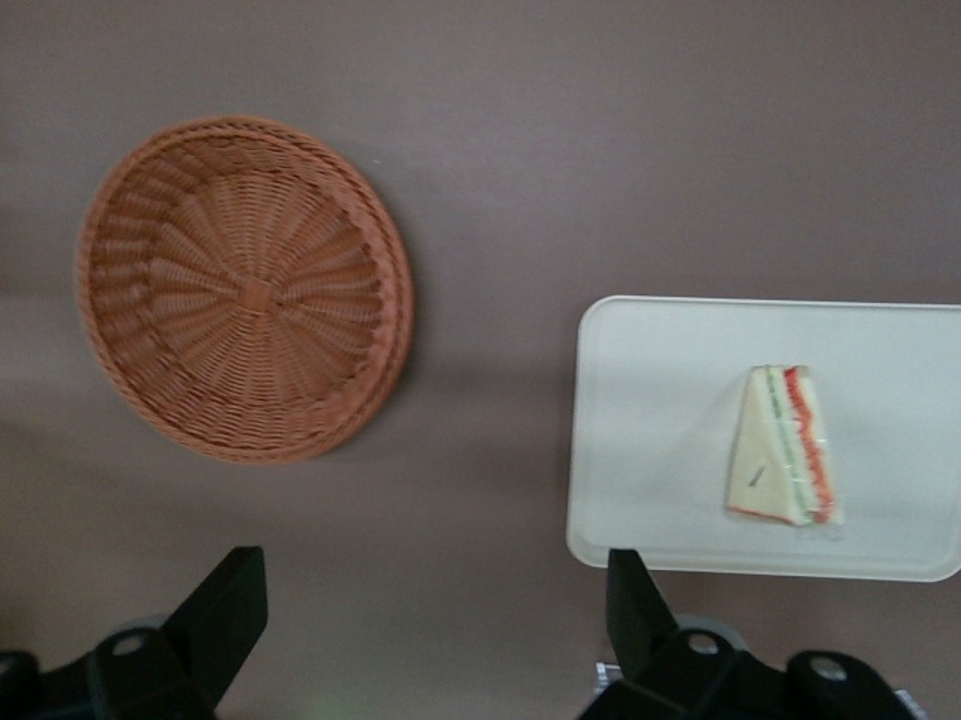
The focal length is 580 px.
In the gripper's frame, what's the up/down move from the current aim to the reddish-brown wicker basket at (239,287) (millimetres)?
up by 64
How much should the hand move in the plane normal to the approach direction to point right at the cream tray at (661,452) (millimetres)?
right by 182 / down by 91
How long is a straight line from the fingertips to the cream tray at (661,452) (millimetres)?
428
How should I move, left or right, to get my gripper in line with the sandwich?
right
